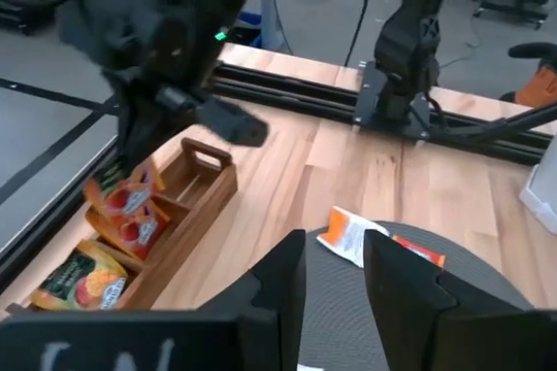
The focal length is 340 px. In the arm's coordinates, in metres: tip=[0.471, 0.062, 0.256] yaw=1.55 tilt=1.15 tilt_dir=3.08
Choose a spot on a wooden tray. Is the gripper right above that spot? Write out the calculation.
Wooden tray: pixel (198, 175)
Spot straight below the gripper: below the image
Offset right in the image ≈ -0.136 m
Offset up in the image ≈ 0.267 m
Image right, in the arm's axes = (cos(yaw), sin(yaw)) = (cos(1.55), sin(1.55)) = (0.021, 1.000)
Image up, in the arm's axes = (-sin(yaw), cos(yaw)) = (-1.000, 0.021)
Move = offset right * image right + offset up * image up = -0.136 * (0.021, 1.000) + 0.267 * (-1.000, 0.021) = (-0.270, -0.130) m
Target = tip + move = (0.471, 0.062) + (-0.270, -0.130) = (0.201, -0.068) m
Length of the move = sqrt((-0.270)^2 + (-0.130)^2) = 0.300 m
Lined up (within 0.02 m)? 0.300 >= 0.02, so no
